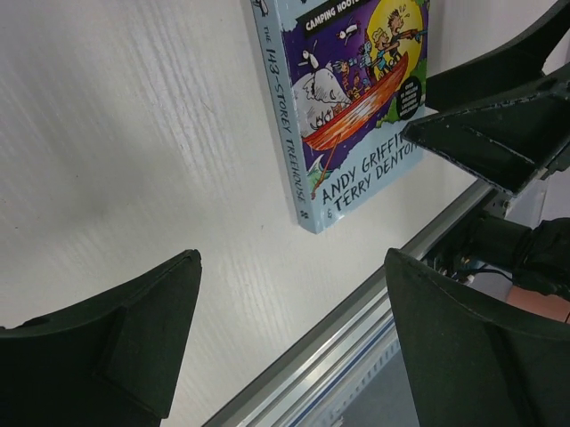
The distance between the lens and the spot at pixel (215, 268) is 9in.
Judging by eye, the spot at pixel (14, 372) is 2in from the camera.
In this image, the depth of the spot at pixel (524, 148) is roughly 8in.
The depth of the spot at pixel (382, 382) is 18in.
The estimated depth of the spot at pixel (280, 25) from the camera is 7in.
